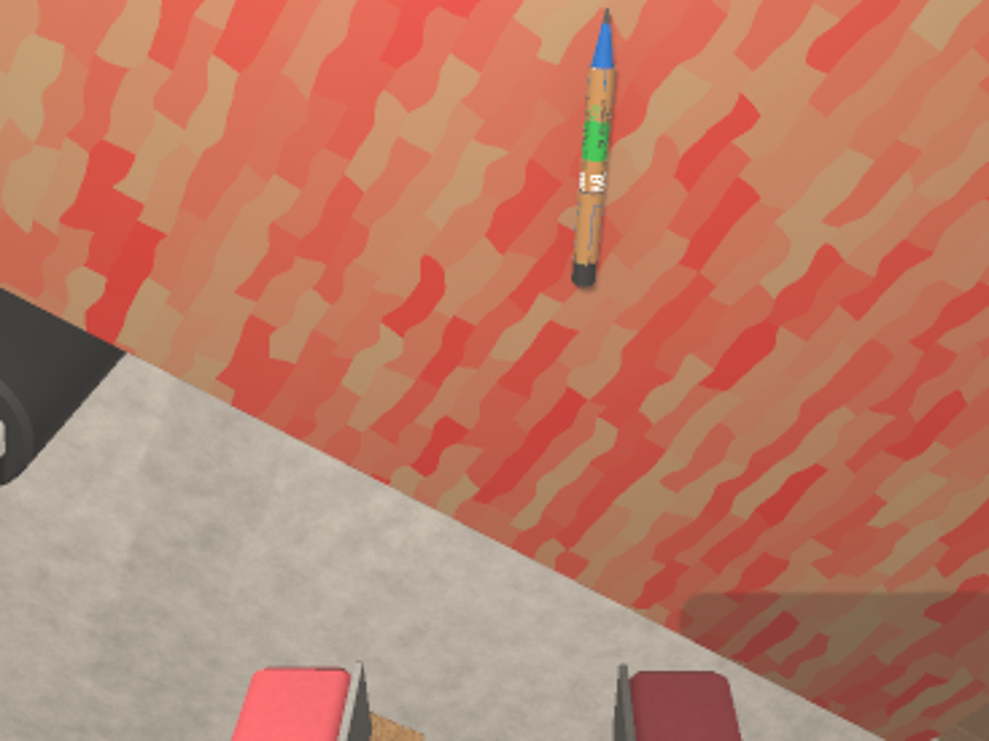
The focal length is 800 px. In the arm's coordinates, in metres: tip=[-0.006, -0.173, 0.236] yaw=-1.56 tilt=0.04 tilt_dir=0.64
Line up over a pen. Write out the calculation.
Pen: at (594, 157)
Going straight down, the gripper lands at: (534, 130)
Gap right in the image ~ 0.024 m
Gap up in the image ~ -0.007 m
Image right, in the arm's axes = (cos(yaw), sin(yaw)) = (cos(-1.56), sin(-1.56)) = (0.011, -1.000)
Image up, in the arm's axes = (-sin(yaw), cos(yaw)) = (1.000, 0.011)
Move = gap right * image right + gap up * image up = 0.024 * (0.011, -1.000) + (-0.007) * (1.000, 0.011) = (-0.007, -0.024) m
Goal = tip + move = (-0.006, -0.173) + (-0.007, -0.024) = (-0.013, -0.197) m
Distance to move = sqrt((-0.007)**2 + (-0.024)**2) = 0.025 m
Lined up to begin with (within 0.02 m)? 0.025 >= 0.02, so no
